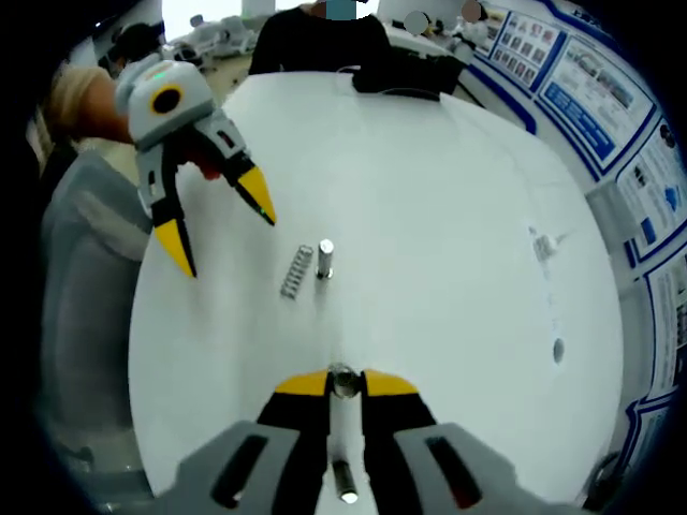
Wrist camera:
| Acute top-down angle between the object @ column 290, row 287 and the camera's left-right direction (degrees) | 71 |
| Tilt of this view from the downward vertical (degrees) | 25 |
